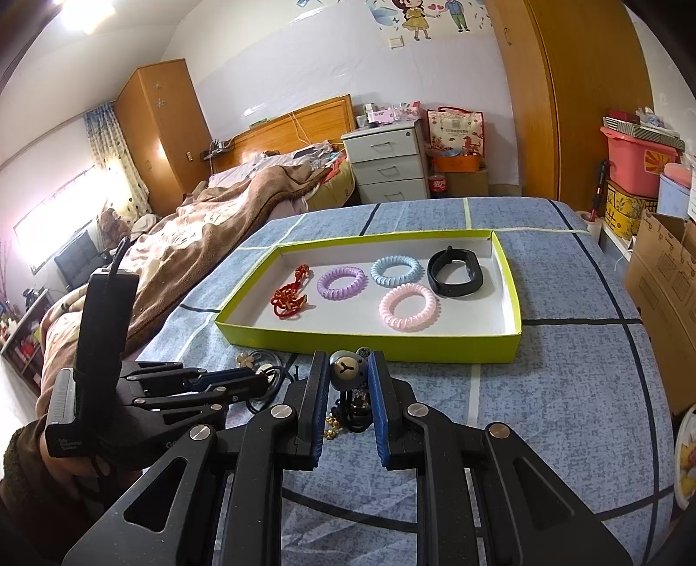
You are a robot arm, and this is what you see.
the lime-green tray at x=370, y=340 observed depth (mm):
189
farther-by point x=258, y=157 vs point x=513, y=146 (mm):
512
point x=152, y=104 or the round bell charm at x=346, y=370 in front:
round bell charm at x=346, y=370
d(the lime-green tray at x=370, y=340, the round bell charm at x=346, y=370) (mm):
77
